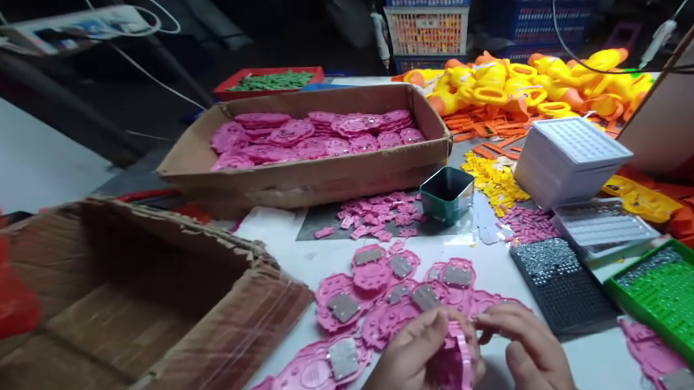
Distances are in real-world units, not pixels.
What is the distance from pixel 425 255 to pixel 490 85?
546mm

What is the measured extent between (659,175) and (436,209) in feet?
1.623

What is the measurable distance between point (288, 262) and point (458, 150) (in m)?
0.421

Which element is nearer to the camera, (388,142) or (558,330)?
(558,330)

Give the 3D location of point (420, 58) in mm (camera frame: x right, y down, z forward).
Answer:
(494, -1349, 1766)

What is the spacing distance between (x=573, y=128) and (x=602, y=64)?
1.435ft

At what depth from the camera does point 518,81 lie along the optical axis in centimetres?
56.8

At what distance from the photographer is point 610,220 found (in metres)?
0.320

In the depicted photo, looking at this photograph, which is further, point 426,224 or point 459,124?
point 459,124

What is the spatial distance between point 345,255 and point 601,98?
2.525 feet

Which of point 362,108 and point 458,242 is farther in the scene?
point 362,108

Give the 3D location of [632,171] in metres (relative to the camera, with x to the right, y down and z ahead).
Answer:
(0.584, -0.048, 0.388)

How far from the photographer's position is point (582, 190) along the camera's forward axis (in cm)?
32.0

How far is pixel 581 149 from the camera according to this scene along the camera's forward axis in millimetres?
284

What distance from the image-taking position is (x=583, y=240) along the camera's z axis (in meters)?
0.316

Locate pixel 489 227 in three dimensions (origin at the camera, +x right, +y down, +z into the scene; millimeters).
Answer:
(232, 80, 414)

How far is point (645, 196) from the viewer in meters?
0.332

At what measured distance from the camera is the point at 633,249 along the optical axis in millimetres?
312

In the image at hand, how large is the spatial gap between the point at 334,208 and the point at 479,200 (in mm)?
274

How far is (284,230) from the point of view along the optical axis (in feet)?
1.750

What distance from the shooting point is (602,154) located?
0.270 meters
